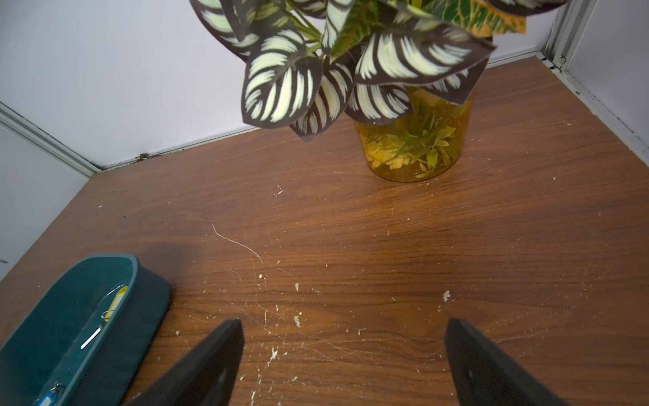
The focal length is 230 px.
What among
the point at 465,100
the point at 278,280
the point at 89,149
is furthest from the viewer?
the point at 89,149

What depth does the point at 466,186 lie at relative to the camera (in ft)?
0.941

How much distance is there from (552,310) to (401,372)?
0.138 m

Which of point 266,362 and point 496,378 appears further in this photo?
point 266,362

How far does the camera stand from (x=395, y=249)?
0.881 feet

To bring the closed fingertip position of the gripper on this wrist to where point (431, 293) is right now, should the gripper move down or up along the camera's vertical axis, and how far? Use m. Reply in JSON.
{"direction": "down", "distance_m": 0.033}

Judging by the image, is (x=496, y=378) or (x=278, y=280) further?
(x=278, y=280)

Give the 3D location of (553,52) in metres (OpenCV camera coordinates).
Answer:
(0.371, -0.242, 0.385)

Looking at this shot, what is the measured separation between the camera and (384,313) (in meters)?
0.233

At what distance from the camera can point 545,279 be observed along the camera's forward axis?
0.207 meters

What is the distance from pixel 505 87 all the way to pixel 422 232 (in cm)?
28.6

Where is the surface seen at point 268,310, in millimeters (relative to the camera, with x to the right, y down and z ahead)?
(-81, 120, 275)

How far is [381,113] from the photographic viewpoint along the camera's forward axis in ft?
0.543

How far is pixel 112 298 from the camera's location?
13.85 inches

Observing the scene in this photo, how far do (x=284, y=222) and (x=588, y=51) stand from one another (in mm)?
540

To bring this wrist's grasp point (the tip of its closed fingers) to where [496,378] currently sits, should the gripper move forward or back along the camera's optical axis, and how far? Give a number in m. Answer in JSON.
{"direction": "back", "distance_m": 0.029}

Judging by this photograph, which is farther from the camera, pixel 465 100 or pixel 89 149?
pixel 89 149

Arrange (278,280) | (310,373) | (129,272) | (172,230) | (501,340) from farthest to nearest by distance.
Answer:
(172,230)
(129,272)
(278,280)
(310,373)
(501,340)

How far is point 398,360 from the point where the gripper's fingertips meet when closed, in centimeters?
14.9

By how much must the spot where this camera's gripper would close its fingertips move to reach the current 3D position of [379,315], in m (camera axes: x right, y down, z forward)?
(0.040, 0.055, 0.139)

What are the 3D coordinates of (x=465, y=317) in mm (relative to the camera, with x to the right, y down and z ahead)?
(120, 97, 210)

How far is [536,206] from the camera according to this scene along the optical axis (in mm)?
247

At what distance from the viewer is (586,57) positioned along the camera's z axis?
1.175 ft

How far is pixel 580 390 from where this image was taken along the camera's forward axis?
0.163 m

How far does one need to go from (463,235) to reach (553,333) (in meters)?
0.102

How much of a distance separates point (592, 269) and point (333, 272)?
9.59 inches

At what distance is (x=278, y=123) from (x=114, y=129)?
72.1 centimetres
